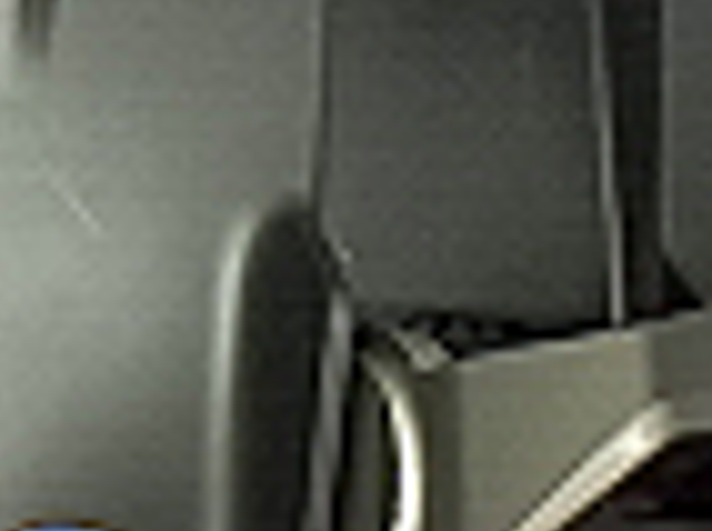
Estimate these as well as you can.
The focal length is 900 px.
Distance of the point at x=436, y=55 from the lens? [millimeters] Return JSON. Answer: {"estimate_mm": 478}
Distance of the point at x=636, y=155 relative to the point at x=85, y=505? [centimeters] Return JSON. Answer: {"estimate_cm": 33.1}
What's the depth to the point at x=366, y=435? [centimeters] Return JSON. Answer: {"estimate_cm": 34.0}
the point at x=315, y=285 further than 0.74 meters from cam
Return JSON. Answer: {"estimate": false}
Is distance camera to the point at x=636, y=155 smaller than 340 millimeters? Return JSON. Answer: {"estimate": false}
